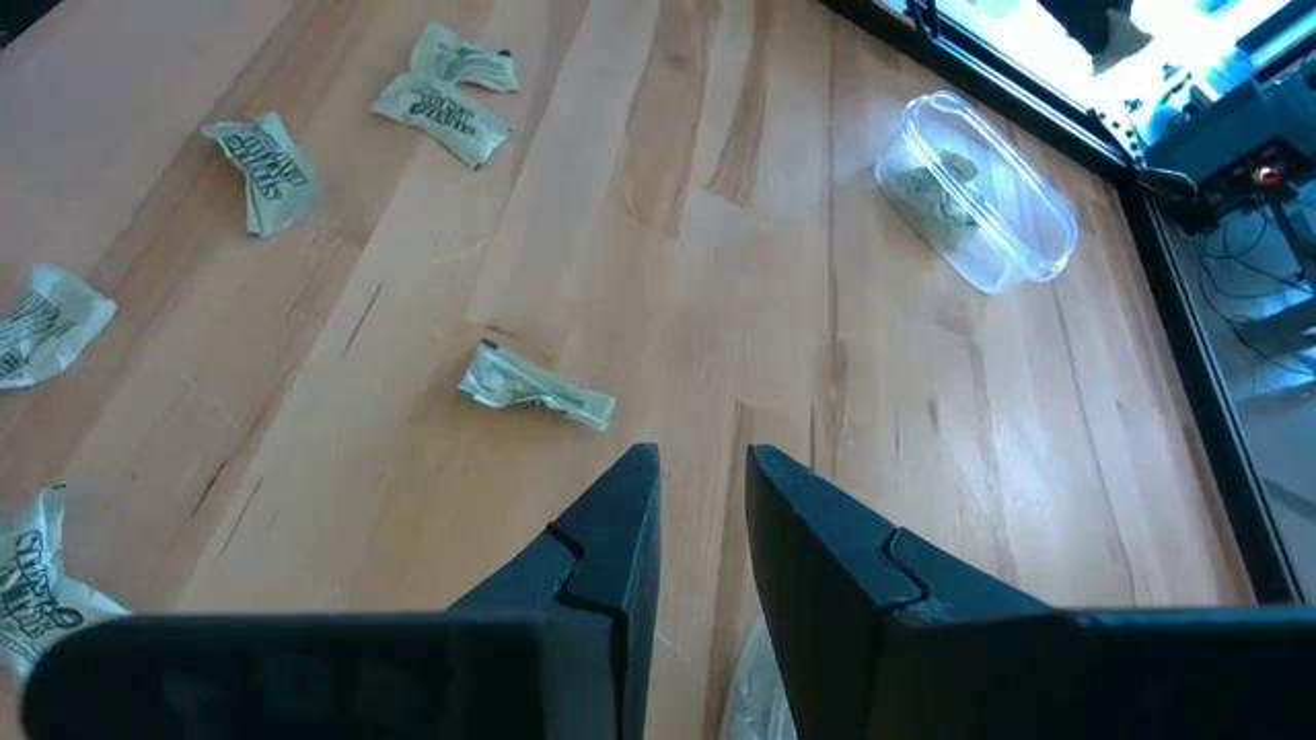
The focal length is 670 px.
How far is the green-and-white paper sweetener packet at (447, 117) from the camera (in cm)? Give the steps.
Actual size ≈ 5.5 cm
Edge pixels: (390, 84), (497, 146)
Apparent size = √((497 − 390)² + (146 − 84)²) = 124 px
Distance = focal length × actual size ÷ apparent size = 670 × 5.5 ÷ 124 = 29.7 cm
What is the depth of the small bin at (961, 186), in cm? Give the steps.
Actual size ≈ 13.9 cm
Edge pixels: (900, 124), (1053, 277)
Apparent size = √((1053 − 900)² + (277 − 124)²) = 216 px
Distance = focal length × actual size ÷ apparent size = 670 × 13.9 ÷ 216 = 43.1 cm
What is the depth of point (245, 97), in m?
0.28
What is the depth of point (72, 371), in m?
0.21
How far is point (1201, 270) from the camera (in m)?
2.90
